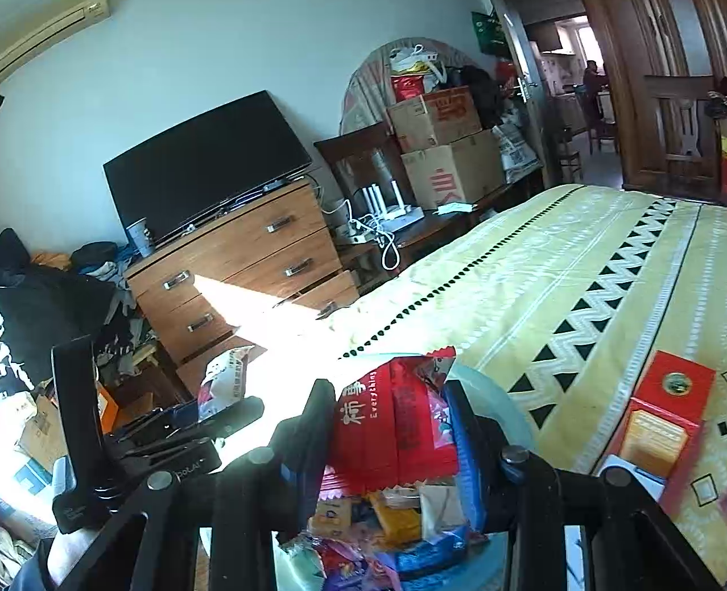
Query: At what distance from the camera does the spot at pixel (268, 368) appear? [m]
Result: Roughly 0.713 metres from the viewpoint.
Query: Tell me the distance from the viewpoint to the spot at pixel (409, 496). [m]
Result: It's 0.275 metres away.
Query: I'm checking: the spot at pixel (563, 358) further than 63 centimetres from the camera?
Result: no
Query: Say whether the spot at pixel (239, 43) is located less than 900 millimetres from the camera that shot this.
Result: no
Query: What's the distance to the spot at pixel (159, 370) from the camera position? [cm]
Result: It's 111.4 centimetres away.
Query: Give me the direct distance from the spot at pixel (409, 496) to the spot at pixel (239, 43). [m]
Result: Around 1.887 metres.
